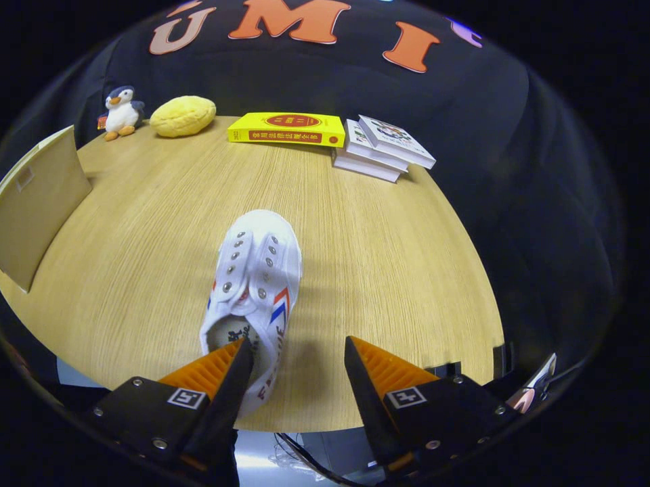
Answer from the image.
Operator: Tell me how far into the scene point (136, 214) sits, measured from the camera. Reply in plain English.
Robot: Point (136, 214) has a depth from the camera of 238 millimeters.
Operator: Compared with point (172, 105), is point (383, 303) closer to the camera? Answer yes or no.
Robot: yes
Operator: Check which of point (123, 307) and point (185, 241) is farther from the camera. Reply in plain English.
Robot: In this photo, of point (123, 307) and point (185, 241), the more distant one is point (185, 241).
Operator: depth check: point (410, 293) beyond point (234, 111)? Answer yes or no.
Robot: no
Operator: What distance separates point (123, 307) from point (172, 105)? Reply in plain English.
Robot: Measured point to point, point (123, 307) and point (172, 105) are 493 millimeters apart.
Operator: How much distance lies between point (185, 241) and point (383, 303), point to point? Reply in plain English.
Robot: As the crow flies, point (185, 241) to point (383, 303) is 264 millimeters.
